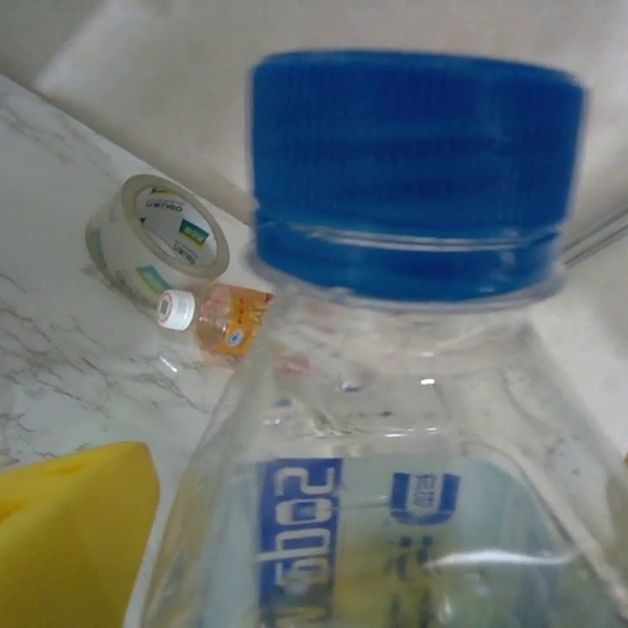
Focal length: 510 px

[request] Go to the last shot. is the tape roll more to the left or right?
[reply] Left.
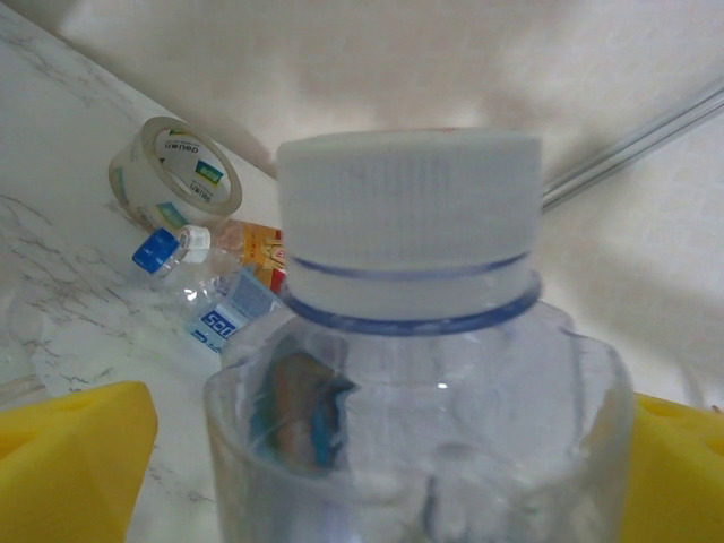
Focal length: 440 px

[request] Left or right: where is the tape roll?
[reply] Left.
